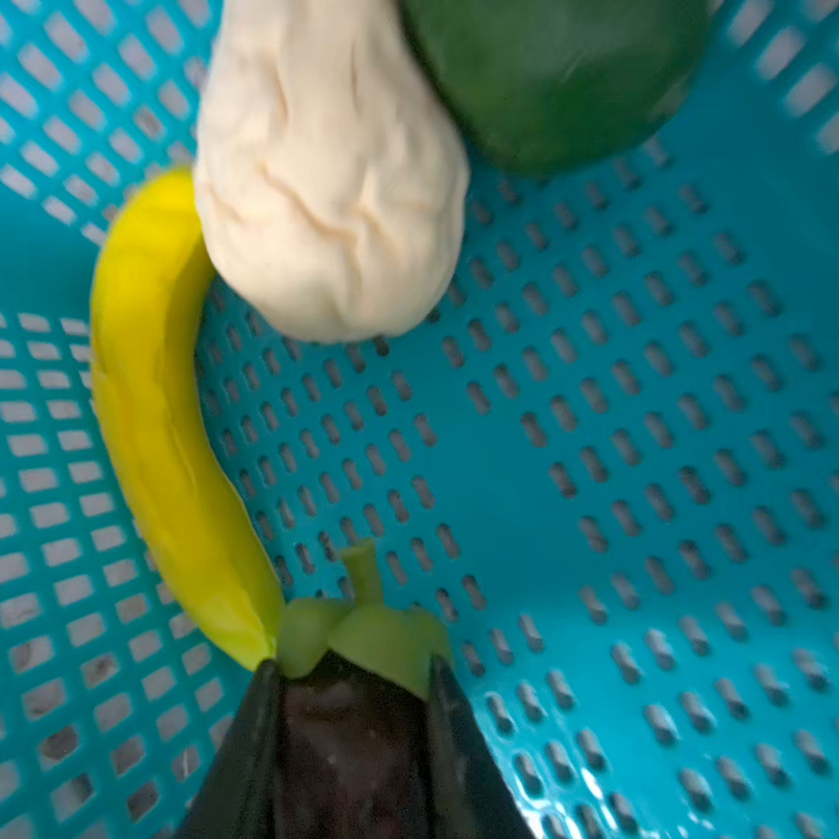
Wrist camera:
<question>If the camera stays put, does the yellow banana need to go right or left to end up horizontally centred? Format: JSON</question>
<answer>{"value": "right"}</answer>
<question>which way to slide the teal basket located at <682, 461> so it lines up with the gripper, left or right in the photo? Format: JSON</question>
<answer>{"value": "left"}</answer>
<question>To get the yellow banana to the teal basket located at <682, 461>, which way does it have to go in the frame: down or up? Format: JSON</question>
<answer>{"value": "down"}</answer>
